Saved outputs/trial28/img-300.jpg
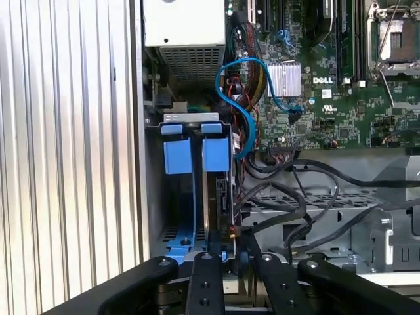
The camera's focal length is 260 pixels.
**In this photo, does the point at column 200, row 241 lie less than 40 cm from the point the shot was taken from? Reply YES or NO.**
YES

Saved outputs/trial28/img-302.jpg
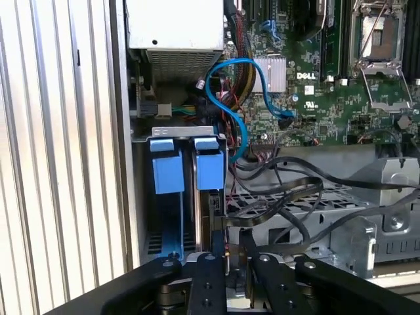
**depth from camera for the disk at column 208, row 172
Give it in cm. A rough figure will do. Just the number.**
19

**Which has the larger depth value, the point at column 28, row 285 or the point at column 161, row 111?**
point at column 28, row 285

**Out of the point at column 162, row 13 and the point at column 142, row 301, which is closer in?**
point at column 142, row 301

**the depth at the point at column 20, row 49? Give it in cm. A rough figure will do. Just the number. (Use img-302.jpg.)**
30

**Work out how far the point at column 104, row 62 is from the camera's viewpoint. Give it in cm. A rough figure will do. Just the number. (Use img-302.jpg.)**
32

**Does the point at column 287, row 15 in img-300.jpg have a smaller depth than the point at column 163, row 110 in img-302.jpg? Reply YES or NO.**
NO

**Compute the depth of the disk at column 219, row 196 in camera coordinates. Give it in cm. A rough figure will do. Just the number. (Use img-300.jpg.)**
22

